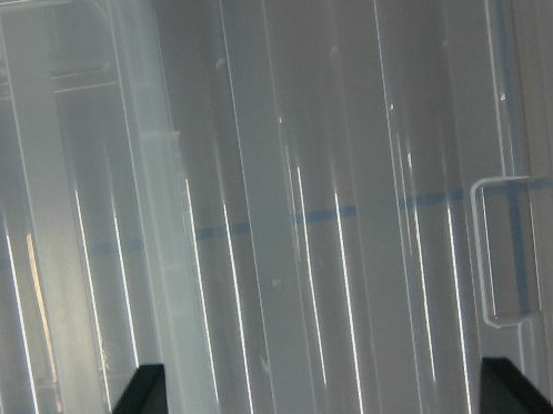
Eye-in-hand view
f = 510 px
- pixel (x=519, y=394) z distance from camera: 12.8 centimeters
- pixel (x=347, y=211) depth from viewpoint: 47.9 centimeters
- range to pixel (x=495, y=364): 13.9 centimeters
